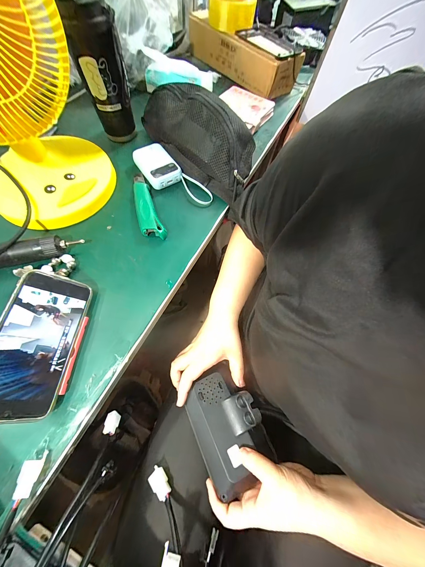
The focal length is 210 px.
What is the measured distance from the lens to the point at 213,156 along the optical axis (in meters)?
0.372

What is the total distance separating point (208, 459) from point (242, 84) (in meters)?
0.841

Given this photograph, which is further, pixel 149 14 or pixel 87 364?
pixel 149 14

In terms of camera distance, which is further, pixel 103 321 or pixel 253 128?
pixel 253 128

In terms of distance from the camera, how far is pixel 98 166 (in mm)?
390

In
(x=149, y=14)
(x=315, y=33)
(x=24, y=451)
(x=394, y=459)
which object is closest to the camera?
(x=394, y=459)

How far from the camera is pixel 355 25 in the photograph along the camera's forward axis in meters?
0.442

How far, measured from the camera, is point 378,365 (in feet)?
0.557

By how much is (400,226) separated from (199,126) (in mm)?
371

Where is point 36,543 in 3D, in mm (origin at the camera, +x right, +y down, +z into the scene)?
(-174, 257, 205)

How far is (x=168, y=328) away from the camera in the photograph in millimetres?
1045

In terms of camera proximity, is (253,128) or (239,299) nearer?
(239,299)

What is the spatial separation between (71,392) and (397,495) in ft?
1.223

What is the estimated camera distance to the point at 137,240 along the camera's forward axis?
1.183 ft

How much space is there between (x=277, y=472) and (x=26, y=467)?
11.29 inches

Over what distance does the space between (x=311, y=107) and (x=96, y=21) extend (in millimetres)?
509

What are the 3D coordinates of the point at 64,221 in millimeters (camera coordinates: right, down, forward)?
(-254, -106, 356)

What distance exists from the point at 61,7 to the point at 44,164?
0.201m

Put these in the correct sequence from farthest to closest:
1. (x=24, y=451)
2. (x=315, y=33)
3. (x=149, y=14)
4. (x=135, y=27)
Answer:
1. (x=315, y=33)
2. (x=135, y=27)
3. (x=149, y=14)
4. (x=24, y=451)

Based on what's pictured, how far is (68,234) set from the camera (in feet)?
1.172

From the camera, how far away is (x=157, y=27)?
0.470 metres

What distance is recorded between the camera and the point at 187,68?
1.540 ft

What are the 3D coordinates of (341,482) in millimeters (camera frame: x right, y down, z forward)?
(169, 261, 272)
